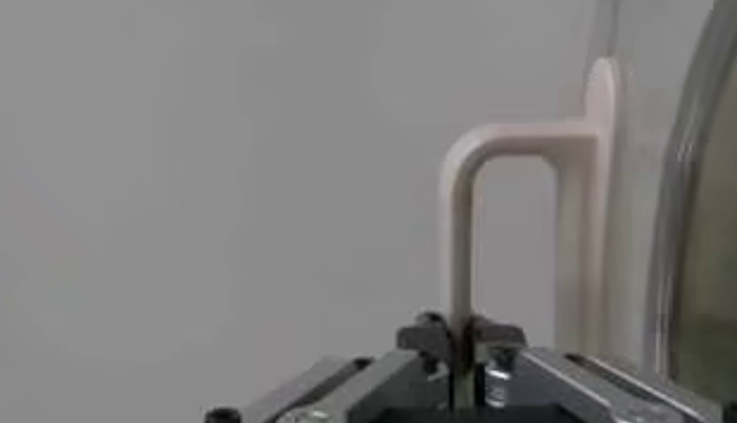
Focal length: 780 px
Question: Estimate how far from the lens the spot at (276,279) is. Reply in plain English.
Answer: Approximately 58.6 cm.

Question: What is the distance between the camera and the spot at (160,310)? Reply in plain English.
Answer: The camera is 59.1 cm from the spot at (160,310).

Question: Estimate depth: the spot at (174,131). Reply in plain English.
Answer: Approximately 55.7 cm.

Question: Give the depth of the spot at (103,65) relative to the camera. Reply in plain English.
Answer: Looks like 54.5 cm.

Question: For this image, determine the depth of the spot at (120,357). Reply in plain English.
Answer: Depth: 59.9 cm.

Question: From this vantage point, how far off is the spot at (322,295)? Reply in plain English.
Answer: Roughly 58.9 cm.

